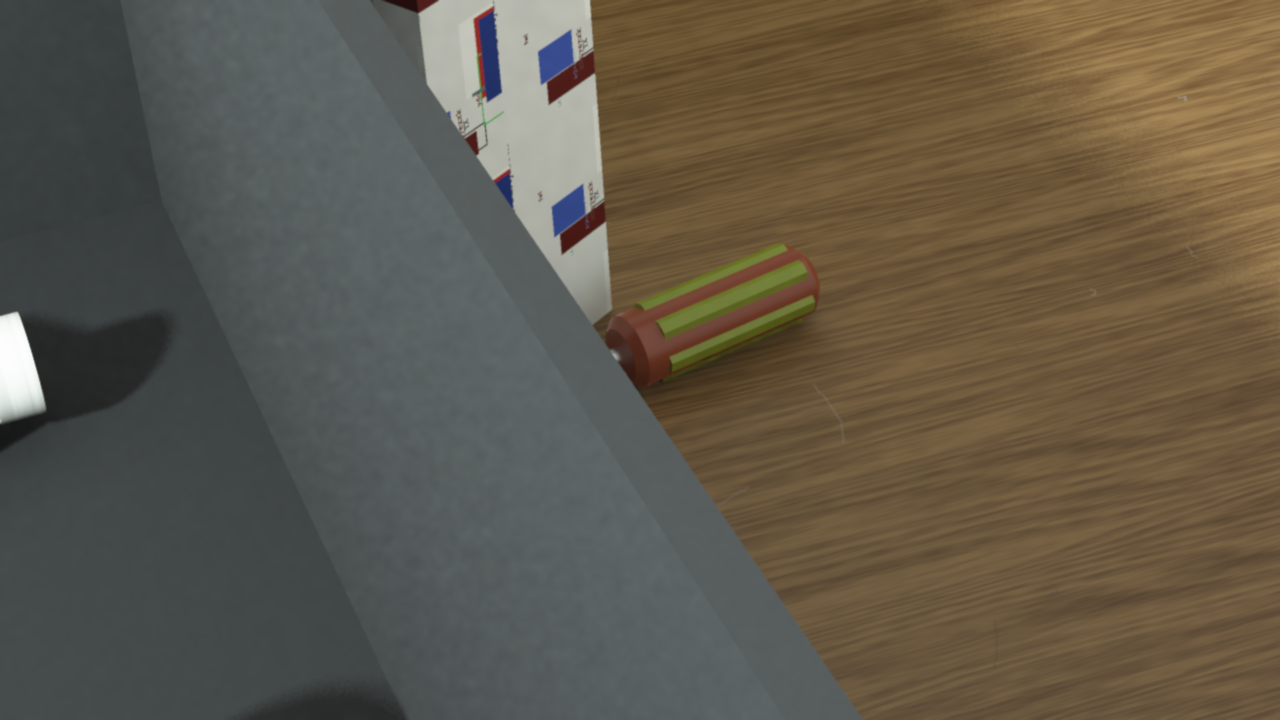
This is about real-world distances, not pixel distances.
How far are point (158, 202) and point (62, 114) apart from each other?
0.05 meters

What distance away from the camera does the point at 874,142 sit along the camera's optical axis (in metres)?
0.82

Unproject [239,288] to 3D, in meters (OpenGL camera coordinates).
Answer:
(-0.113, 0.020, -0.682)

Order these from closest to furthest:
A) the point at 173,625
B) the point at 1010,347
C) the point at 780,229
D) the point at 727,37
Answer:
the point at 173,625, the point at 1010,347, the point at 780,229, the point at 727,37

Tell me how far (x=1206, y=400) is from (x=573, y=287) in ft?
0.62

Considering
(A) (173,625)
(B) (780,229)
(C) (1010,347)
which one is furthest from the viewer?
(B) (780,229)

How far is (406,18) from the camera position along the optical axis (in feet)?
2.06

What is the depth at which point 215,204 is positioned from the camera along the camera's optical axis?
26.79 inches

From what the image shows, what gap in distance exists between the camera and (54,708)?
61.8cm

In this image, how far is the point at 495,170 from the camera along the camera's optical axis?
67.3 centimetres

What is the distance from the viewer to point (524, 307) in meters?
0.38

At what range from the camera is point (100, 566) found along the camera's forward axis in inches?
26.02

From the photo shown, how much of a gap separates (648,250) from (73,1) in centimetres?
19.7

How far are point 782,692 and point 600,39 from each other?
598 millimetres

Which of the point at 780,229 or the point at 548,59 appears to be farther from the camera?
the point at 780,229

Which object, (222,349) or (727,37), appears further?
(727,37)

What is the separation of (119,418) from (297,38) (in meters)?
0.25

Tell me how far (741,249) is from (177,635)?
0.23 meters

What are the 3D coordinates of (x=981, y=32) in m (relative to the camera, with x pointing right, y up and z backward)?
(0.124, 0.119, -0.873)

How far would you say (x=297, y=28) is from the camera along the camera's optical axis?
0.49 meters

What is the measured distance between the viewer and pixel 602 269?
2.412 feet

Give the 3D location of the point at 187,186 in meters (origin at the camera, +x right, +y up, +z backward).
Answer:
(-0.137, 0.053, -0.730)

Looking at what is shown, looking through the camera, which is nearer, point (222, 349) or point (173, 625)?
point (173, 625)
